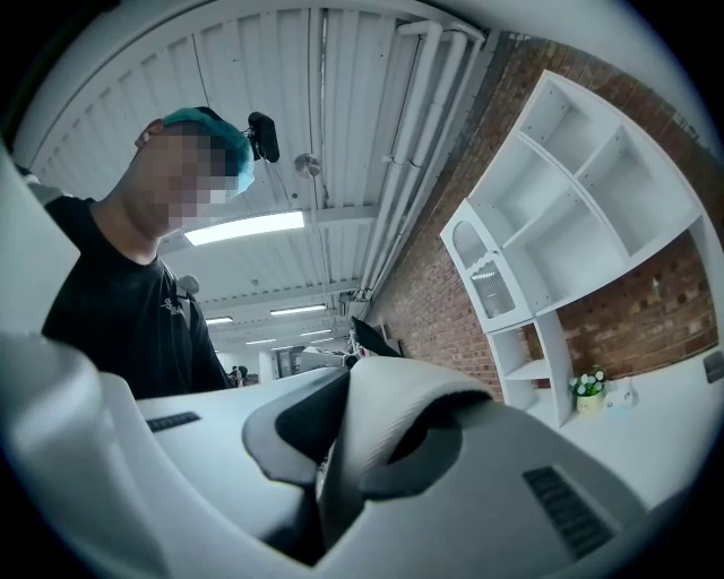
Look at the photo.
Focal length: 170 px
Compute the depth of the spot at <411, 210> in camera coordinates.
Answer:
The spot at <411, 210> is at a depth of 1.632 meters.
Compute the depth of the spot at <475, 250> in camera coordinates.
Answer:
The spot at <475, 250> is at a depth of 0.765 meters.
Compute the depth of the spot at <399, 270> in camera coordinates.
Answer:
The spot at <399, 270> is at a depth of 2.487 meters.
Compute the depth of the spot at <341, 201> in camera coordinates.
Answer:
The spot at <341, 201> is at a depth of 1.848 meters.
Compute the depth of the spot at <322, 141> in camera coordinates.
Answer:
The spot at <322, 141> is at a depth of 1.196 meters.
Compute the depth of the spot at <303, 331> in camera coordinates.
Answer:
The spot at <303, 331> is at a depth of 4.188 meters.
